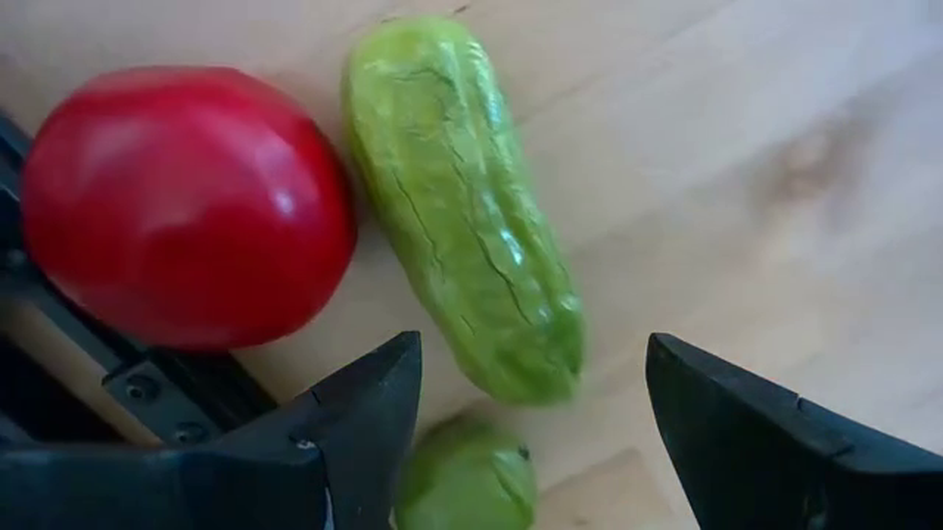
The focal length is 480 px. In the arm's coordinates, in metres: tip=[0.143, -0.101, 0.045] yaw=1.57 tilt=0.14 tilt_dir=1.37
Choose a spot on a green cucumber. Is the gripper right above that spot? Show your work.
Green cucumber: at (458, 206)
Spot straight below the gripper: (498, 302)
Gap right in the image: about -0.011 m
Gap up in the image: about 0.028 m
Image right, in the arm's axes = (cos(yaw), sin(yaw)) = (cos(1.57), sin(1.57)) = (0.001, 1.000)
Image up, in the arm's axes = (-sin(yaw), cos(yaw)) = (-1.000, 0.001)
Move = gap right * image right + gap up * image up = -0.011 * (0.001, 1.000) + 0.028 * (-1.000, 0.001) = (-0.028, -0.011) m
New position = tip + move = (0.143, -0.101) + (-0.028, -0.011) = (0.115, -0.112) m
Distance to move = sqrt((-0.028)^2 + (-0.011)^2) = 0.030 m
Lined up (within 0.02 m)? 0.030 >= 0.02, so no
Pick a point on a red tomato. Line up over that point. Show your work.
Red tomato: at (186, 206)
Spot straight below the gripper: (498, 302)
Gap right in the image: about -0.071 m
Gap up in the image: about 0.033 m
Image right, in the arm's axes = (cos(yaw), sin(yaw)) = (cos(1.57), sin(1.57)) = (0.001, 1.000)
Image up, in the arm's axes = (-sin(yaw), cos(yaw)) = (-1.000, 0.001)
Move = gap right * image right + gap up * image up = -0.071 * (0.001, 1.000) + 0.033 * (-1.000, 0.001) = (-0.033, -0.071) m
New position = tip + move = (0.143, -0.101) + (-0.033, -0.071) = (0.110, -0.172) m
Distance to move = sqrt((-0.033)^2 + (-0.071)^2) = 0.078 m
Lined up before the move (within 0.02 m)? 0.078 >= 0.02, so no
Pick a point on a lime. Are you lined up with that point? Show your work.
Lime: at (464, 479)
Spot straight below the gripper: (498, 302)
Gap right in the image: about -0.010 m
Gap up in the image: about -0.068 m
Image right, in the arm's axes = (cos(yaw), sin(yaw)) = (cos(1.57), sin(1.57)) = (0.001, 1.000)
Image up, in the arm's axes = (-sin(yaw), cos(yaw)) = (-1.000, 0.001)
Move = gap right * image right + gap up * image up = -0.010 * (0.001, 1.000) + (-0.068) * (-1.000, 0.001) = (0.068, -0.010) m
New position = tip + move = (0.143, -0.101) + (0.068, -0.010) = (0.211, -0.111) m
Distance to move = sqrt(0.068^2 + (-0.010)^2) = 0.069 m
Lined up (within 0.02 m)? 0.069 >= 0.02, so no
